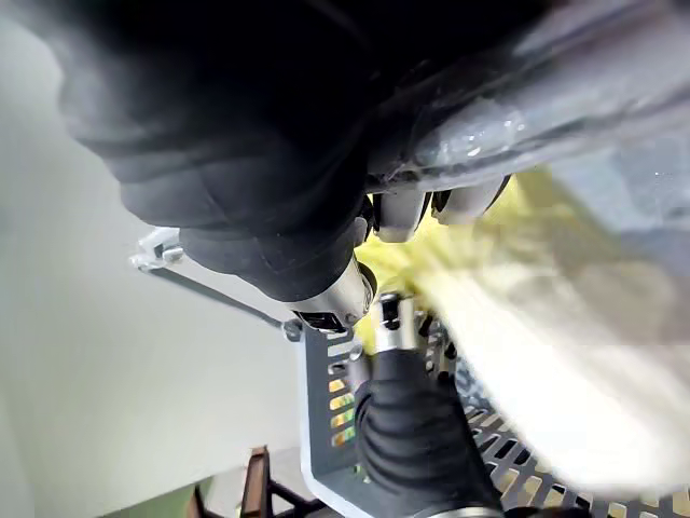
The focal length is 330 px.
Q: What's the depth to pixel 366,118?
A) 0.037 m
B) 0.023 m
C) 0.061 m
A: C
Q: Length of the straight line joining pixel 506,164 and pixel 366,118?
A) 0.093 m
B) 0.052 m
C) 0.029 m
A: C
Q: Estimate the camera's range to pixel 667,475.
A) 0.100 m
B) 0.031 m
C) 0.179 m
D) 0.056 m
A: C
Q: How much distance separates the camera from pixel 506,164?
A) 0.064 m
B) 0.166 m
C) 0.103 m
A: A
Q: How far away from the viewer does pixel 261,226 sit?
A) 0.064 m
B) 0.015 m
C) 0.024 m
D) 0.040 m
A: A
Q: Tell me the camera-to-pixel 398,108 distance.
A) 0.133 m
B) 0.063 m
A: B
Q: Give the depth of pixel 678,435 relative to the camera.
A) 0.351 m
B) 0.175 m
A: B
